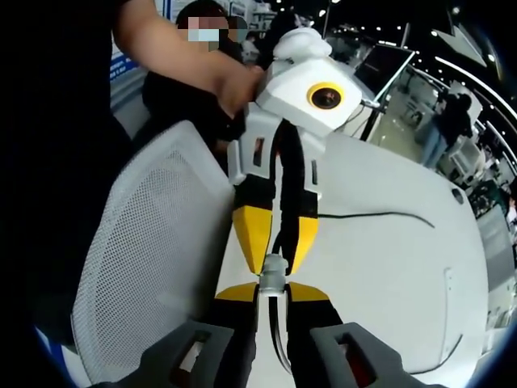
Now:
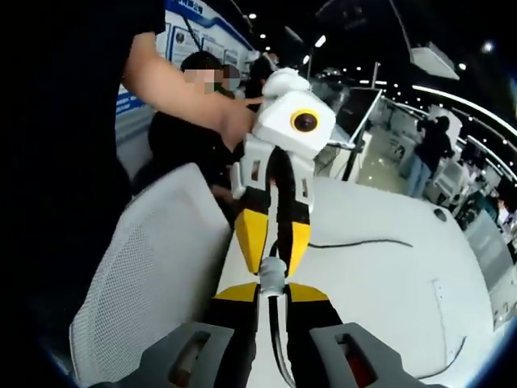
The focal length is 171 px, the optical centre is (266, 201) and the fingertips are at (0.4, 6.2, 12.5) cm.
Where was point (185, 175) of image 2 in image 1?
[178, 136]
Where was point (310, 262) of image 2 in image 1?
[324, 235]
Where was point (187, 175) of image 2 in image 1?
[180, 136]
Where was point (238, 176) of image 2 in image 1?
[237, 160]
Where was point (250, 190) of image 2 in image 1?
[251, 178]
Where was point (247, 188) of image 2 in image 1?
[248, 176]
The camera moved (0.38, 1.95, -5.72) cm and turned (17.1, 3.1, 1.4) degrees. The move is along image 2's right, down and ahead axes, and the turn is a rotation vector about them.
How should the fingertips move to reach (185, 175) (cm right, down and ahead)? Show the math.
Same point in image 1: (178, 136)
Lens distortion: too large to triangulate
Estimated depth: about 29.2 cm
Right of the camera: about -15.1 cm
Down from the camera: about -4.7 cm
Offset = (right, down, depth) - fingertips = (-15.1, -4.7, 29.2) - (0.4, 6.2, 12.5) = (-15.5, -10.9, 16.7) cm
Would closing now pinch that exact spot? no
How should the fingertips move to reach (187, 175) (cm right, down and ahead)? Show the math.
Same point in image 1: (180, 136)
Lens distortion: too large to triangulate
Estimated depth: about 29.6 cm
Right of the camera: about -14.9 cm
Down from the camera: about -4.8 cm
Offset = (right, down, depth) - fingertips = (-14.9, -4.8, 29.6) - (0.4, 6.2, 12.5) = (-15.3, -11.0, 17.1) cm
Would closing now pinch that exact spot? no
